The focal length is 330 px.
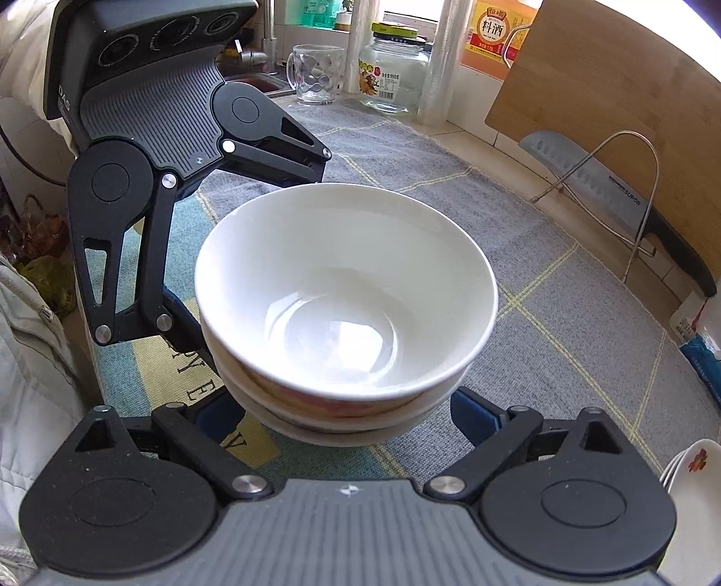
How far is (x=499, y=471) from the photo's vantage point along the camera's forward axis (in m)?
0.064

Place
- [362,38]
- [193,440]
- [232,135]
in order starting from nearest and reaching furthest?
[193,440] < [232,135] < [362,38]

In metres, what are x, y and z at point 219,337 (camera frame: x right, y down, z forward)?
(-0.035, 0.008, 0.086)

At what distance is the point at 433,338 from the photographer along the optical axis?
0.414ft

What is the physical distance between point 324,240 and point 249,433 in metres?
0.105

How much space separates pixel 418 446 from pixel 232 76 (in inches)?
31.25

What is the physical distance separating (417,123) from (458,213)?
0.250 metres

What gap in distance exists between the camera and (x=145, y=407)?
0.158 m

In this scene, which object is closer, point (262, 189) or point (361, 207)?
point (361, 207)

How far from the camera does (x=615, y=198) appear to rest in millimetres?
268

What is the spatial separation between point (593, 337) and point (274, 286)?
0.255 m

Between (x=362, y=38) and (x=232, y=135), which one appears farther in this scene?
(x=362, y=38)

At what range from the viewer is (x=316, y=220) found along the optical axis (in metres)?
0.141

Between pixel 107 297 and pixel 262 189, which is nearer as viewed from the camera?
pixel 107 297

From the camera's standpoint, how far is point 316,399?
0.080 m

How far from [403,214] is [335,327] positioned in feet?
0.185

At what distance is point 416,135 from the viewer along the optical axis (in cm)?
40.7

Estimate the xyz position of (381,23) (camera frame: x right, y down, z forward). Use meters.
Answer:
(0.047, -0.425, 0.362)

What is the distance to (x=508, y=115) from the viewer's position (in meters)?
0.329

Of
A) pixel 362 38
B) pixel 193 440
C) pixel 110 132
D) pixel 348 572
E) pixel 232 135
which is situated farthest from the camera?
pixel 362 38

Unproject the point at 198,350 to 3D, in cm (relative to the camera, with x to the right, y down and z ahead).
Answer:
(-7.0, 1.9, 14.4)

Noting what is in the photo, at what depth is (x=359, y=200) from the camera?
141mm

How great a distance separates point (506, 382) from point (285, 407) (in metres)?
0.161
